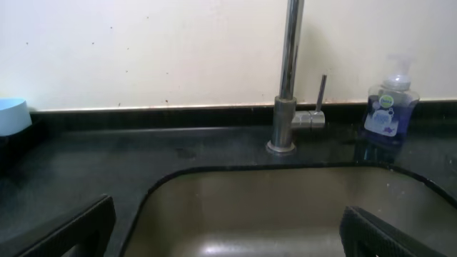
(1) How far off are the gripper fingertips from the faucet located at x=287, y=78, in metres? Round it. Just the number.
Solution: 0.30
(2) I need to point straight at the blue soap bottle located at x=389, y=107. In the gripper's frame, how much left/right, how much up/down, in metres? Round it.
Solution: right 0.28, down 0.08
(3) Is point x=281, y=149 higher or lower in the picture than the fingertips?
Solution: higher
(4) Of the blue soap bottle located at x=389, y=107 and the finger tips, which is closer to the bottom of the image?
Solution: the finger tips
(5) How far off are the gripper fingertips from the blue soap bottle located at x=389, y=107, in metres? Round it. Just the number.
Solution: 0.43
